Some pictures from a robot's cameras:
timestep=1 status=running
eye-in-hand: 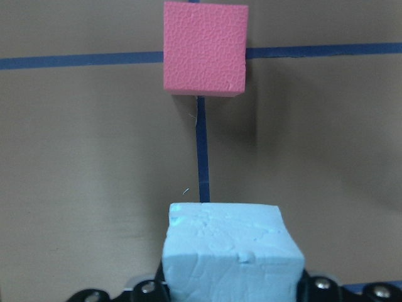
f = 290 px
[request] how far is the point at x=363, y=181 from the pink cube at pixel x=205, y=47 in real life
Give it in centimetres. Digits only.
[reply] 20.3
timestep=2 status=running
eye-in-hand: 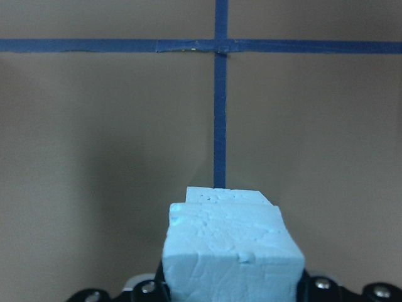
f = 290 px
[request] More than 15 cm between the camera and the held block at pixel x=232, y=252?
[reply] No.
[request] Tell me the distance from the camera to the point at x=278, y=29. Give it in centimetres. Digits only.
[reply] 22.6
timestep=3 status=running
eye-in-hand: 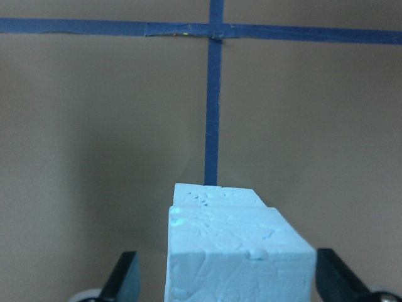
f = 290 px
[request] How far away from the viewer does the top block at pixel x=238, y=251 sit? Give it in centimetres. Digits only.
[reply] 12.8
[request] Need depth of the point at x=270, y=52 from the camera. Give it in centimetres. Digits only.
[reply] 21.2
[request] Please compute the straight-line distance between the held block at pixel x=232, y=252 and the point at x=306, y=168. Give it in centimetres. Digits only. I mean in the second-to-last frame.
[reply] 14.9
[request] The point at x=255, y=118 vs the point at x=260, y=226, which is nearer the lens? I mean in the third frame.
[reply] point at x=260, y=226
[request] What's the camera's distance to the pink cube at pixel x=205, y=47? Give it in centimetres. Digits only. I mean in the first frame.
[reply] 20.5
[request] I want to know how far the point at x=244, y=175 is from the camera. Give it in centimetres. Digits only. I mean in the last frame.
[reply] 22.5
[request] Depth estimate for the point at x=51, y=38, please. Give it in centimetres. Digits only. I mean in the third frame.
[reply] 20.1
